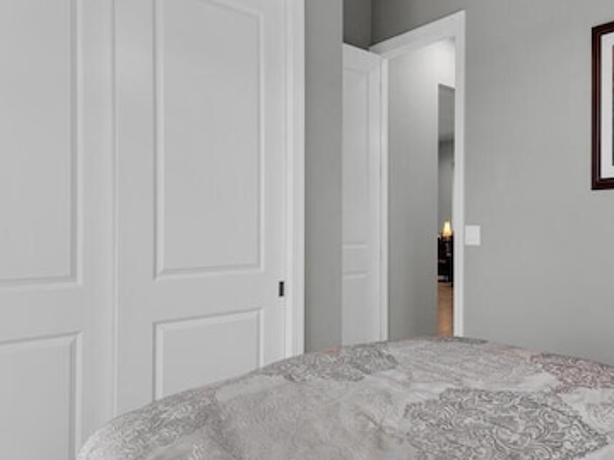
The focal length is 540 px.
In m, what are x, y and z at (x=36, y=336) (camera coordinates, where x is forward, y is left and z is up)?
(2.02, 0.93, -0.37)

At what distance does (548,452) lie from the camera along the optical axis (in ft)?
2.99

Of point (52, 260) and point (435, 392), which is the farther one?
point (52, 260)

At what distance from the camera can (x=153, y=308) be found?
7.44 ft

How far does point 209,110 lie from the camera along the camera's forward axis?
7.91ft

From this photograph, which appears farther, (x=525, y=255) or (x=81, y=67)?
(x=525, y=255)

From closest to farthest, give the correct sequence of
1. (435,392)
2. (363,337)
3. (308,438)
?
1. (308,438)
2. (435,392)
3. (363,337)

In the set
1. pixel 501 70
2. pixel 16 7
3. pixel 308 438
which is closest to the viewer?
pixel 308 438

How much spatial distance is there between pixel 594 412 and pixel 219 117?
1.90 meters

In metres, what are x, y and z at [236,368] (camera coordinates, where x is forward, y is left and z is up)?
(2.53, 0.31, -0.64)

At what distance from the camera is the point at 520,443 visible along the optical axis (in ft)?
3.12

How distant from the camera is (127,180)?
7.19 ft

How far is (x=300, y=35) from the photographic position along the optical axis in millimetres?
2673

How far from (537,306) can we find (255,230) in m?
1.53

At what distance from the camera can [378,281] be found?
3.72 metres

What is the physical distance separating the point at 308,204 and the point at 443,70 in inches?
86.5

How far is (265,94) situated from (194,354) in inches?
48.6

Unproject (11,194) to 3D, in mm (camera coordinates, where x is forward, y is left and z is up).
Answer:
(1970, 995, 124)

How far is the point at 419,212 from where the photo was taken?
402 cm

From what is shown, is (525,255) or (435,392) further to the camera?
(525,255)

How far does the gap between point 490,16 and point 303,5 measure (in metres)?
1.11

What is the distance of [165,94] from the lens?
228 cm

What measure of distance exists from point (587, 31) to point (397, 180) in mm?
1677
